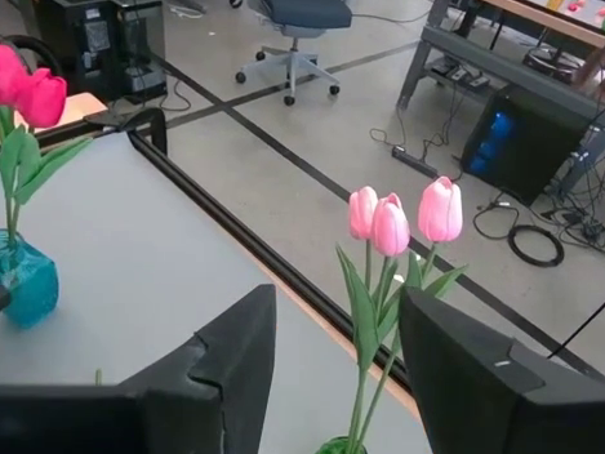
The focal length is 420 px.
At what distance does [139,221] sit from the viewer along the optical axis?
0.66 m

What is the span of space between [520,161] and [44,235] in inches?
92.79

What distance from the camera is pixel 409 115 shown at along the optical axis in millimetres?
2838

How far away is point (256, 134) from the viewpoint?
7.726 ft

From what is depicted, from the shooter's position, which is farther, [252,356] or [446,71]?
[446,71]

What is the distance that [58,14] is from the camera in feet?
6.52

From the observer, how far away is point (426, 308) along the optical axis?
0.09 metres

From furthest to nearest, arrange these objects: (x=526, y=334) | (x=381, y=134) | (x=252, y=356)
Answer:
(x=381, y=134) → (x=526, y=334) → (x=252, y=356)

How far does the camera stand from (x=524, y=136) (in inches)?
87.63

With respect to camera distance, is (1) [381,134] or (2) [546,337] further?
(1) [381,134]

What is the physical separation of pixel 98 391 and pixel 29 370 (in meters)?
0.56

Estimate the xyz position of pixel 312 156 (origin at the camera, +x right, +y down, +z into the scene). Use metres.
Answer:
(0.055, -0.387, 2.306)

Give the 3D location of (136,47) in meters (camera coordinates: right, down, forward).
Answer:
(-0.893, -0.964, 2.221)

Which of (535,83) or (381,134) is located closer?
(535,83)

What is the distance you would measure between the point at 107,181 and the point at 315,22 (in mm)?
2077

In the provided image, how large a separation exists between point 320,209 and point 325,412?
1543mm

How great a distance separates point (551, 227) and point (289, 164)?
1491 mm

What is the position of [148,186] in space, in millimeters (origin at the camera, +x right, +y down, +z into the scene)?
(-265, -70, 717)

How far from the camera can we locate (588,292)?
2019 millimetres

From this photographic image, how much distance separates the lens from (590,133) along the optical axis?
2.20 metres

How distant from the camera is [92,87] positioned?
2.23 meters

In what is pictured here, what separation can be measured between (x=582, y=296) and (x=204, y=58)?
2.68 meters

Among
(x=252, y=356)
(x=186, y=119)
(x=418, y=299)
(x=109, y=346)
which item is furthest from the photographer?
(x=186, y=119)
